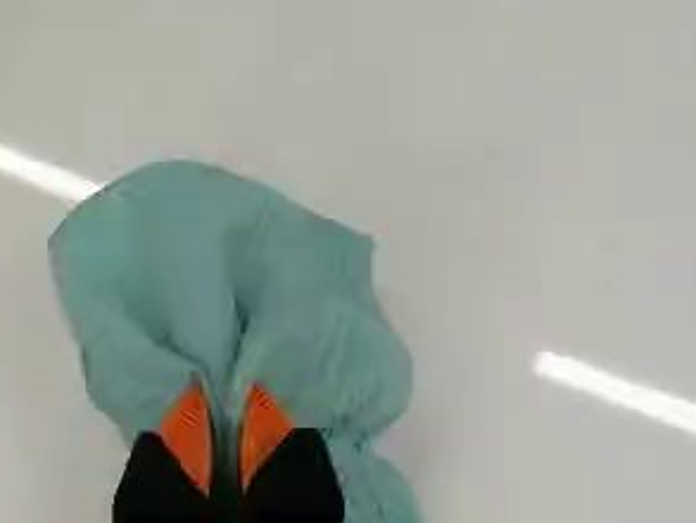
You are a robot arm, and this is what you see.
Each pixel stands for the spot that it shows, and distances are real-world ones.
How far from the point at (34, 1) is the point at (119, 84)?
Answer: About 0.090 m
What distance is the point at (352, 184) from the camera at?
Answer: About 0.345 m
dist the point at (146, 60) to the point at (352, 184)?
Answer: About 0.153 m
